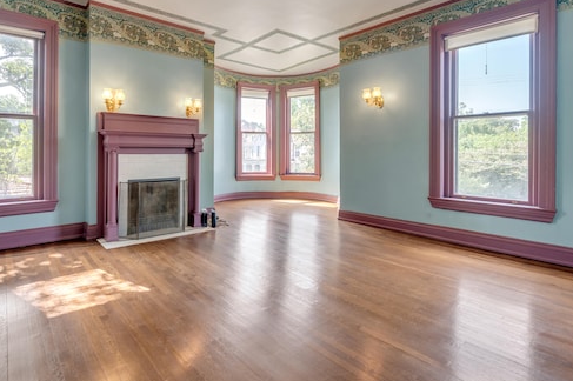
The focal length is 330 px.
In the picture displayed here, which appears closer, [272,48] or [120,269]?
[120,269]

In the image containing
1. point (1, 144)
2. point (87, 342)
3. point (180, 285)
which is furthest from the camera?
point (1, 144)

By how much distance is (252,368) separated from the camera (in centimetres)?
189

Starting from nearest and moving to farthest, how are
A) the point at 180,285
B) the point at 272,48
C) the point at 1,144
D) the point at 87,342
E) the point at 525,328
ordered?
the point at 87,342 < the point at 525,328 < the point at 180,285 < the point at 1,144 < the point at 272,48

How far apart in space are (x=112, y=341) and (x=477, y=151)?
4.68 metres

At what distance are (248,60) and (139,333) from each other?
242 inches

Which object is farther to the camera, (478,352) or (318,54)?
(318,54)

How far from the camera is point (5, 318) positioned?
7.39 feet

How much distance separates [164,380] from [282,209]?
17.8 feet

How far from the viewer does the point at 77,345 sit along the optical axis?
1992mm

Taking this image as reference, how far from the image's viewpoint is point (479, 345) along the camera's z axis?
2285 millimetres

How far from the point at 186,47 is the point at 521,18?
450cm

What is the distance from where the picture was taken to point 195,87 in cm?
521

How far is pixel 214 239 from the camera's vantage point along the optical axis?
181 inches

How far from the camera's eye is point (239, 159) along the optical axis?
8.32 metres

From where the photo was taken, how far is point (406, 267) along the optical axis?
3724 millimetres

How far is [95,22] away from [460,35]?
16.2 ft

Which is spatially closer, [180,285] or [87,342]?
[87,342]

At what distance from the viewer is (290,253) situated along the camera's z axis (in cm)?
406

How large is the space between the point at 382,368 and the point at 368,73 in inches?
185

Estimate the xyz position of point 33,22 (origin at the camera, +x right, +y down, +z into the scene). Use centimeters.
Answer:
(-325, -215, 374)

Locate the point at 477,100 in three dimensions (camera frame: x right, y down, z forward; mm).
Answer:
(2490, -1211, 4569)

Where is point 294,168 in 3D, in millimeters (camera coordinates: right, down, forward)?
(169, -599, 8708)
